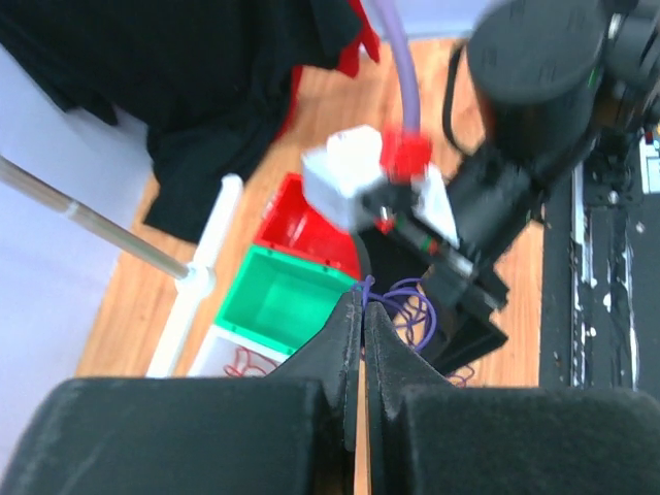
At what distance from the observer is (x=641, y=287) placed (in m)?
0.505

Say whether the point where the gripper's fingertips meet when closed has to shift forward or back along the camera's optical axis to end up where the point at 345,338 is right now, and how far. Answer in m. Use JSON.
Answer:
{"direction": "back", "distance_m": 0.045}

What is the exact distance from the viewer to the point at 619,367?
0.484 metres

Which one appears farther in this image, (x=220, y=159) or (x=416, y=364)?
(x=220, y=159)

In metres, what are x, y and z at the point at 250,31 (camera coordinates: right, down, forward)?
(-0.110, -0.300, 0.630)

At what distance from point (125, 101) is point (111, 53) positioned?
0.092 metres

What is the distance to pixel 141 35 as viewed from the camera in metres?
0.626

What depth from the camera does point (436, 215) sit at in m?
0.235

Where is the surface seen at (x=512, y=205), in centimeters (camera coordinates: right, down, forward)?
(10.4, -2.4, 24.6)

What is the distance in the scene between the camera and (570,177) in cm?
60.4

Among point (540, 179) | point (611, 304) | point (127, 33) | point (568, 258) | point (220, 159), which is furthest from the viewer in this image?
point (220, 159)

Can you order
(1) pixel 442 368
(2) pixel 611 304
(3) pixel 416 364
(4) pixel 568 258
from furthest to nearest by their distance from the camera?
(4) pixel 568 258, (2) pixel 611 304, (1) pixel 442 368, (3) pixel 416 364

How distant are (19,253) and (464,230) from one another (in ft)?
2.194

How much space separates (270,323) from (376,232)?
0.417 metres

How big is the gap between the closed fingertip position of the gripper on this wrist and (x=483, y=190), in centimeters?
13.7

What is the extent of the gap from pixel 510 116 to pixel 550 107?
1.7cm

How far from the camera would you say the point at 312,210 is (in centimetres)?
71.3

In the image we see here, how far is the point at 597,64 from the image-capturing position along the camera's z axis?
0.584 feet

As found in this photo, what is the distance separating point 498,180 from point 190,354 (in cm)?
57.5

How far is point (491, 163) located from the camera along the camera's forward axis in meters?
0.249

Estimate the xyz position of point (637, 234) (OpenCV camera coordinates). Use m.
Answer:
(0.389, -0.016, 0.530)

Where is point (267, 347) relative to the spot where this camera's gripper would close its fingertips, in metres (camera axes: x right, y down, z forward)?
(-0.087, 0.104, 0.411)

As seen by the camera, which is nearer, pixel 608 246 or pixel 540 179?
pixel 540 179

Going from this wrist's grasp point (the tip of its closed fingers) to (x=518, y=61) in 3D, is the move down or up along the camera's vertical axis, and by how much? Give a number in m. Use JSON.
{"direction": "up", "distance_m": 0.101}

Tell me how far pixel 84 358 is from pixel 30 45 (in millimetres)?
471

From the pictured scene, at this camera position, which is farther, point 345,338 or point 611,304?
point 611,304

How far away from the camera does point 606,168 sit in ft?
1.876
